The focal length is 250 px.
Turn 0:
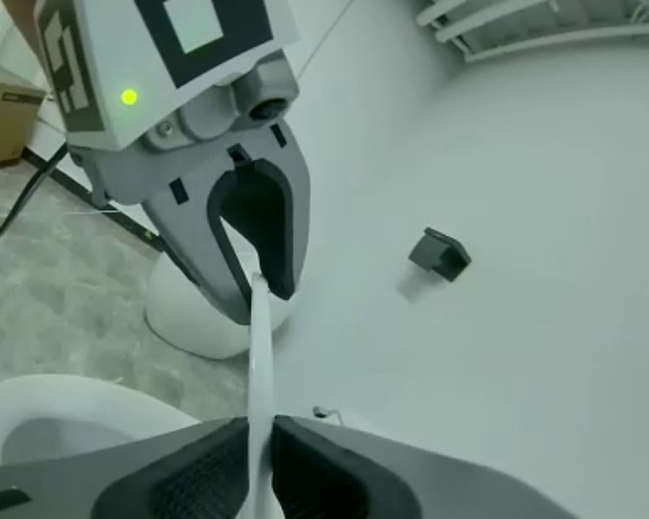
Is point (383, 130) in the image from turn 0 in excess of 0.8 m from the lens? yes
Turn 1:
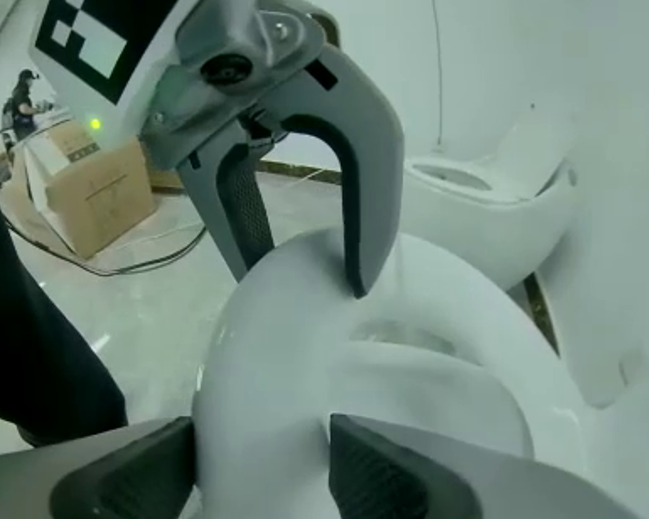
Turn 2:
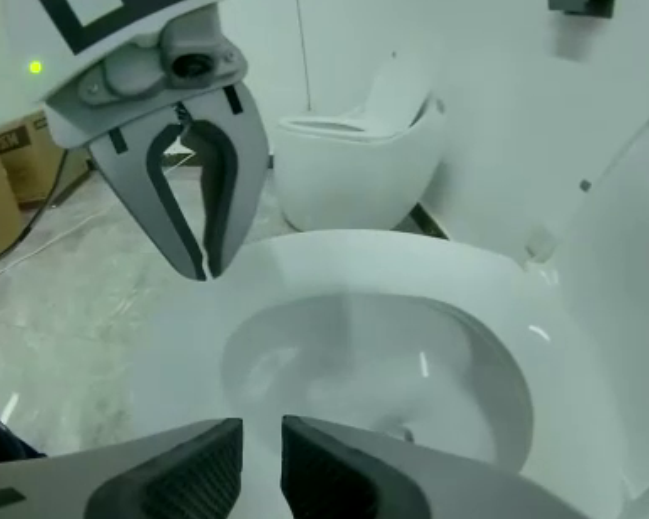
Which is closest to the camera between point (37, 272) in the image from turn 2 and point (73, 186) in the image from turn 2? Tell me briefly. point (37, 272) in the image from turn 2
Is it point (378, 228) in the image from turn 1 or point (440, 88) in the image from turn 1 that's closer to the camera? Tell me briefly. Point (378, 228) in the image from turn 1, by the look of it.
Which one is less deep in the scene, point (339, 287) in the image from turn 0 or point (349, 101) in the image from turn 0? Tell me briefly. Closer: point (339, 287) in the image from turn 0
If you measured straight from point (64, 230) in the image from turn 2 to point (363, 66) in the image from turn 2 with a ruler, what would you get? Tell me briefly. 1.74 m
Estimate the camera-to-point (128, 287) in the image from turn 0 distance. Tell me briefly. Estimated at 1.04 m.
